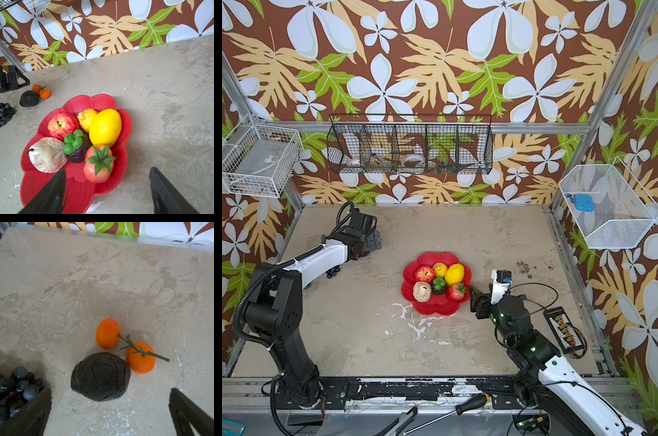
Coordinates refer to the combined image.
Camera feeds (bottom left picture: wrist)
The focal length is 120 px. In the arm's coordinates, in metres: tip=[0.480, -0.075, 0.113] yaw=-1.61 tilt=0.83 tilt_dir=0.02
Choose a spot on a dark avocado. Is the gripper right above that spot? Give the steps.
Dark avocado: pixel (100, 375)
Where the gripper would land: (111, 391)
Error right in the picture: about -0.013 m
Error up in the picture: about 0.015 m
Picture right, in the arm's axes = (cos(yaw), sin(yaw)) = (cos(-1.61), sin(-1.61)) = (-0.039, -0.999)
Picture up, in the arm's axes = (-sin(yaw), cos(yaw)) = (0.999, -0.039)
Move = error right * picture right + error up * picture up = -0.013 * (-0.039, -0.999) + 0.015 * (0.999, -0.039) = (0.015, 0.012) m
New position = tip + move = (0.480, -0.075) + (0.015, 0.012) = (0.495, -0.063) m
Length of the move = sqrt(0.015^2 + 0.012^2) = 0.019 m
Lined up (within 0.02 m)? 0.019 < 0.02, so yes
